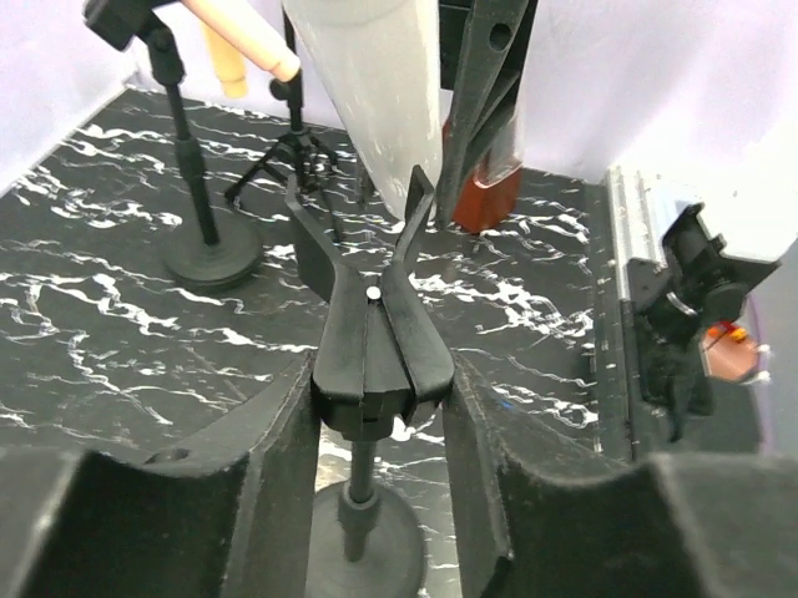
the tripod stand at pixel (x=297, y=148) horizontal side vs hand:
left
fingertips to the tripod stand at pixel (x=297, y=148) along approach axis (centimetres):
39.4
